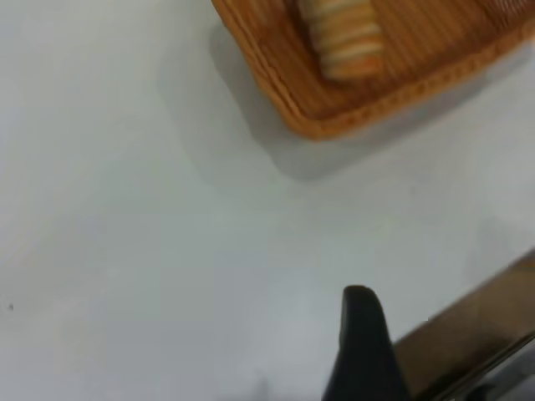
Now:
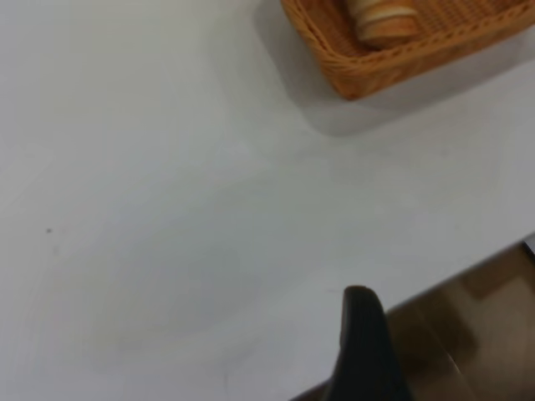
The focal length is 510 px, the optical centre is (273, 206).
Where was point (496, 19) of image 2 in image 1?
[468, 65]
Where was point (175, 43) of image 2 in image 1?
[125, 82]
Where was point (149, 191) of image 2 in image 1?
[114, 261]
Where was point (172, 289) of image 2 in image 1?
[150, 369]
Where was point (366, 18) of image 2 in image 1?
[330, 56]
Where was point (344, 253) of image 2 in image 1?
[322, 315]
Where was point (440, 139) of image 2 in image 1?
[410, 182]
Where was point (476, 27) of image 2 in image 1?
[448, 76]
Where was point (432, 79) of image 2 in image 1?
[400, 114]
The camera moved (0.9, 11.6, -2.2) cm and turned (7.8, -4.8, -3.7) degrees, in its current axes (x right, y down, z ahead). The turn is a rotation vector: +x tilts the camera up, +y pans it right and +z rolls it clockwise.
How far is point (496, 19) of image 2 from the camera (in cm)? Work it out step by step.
In image 1: (468, 65)
Lens distortion: small
With the camera's turn undone = (468, 65) rotated by (-7.8, 4.8, 3.7) degrees = (519, 148)
Shift in y = 148 - 19 = 129 px
Pixels from centre = 148 - 206 = -58 px
Depth = (focal length × move down - pixels from centre × move ahead) / shift = (510 × 11.6 - (-58) × (-2.2)) / 129 = (5916 - 127.6) / 129 = 5788.4 / 129 = 44.9 cm
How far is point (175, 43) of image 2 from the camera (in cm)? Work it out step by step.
In image 1: (125, 82)
Lens distortion: small
With the camera's turn undone = (125, 82) rotated by (-7.8, 4.8, 3.7) degrees = (179, 148)
Shift in y = 148 - 43 = 105 px
Pixels from centre = 148 - 206 = -58 px
Depth = (focal length × move down - pixels from centre × move ahead) / shift = (510 × 11.6 - (-58) × (-2.2)) / 105 = (5916 - 127.6) / 105 = 5788.4 / 105 = 55.1 cm
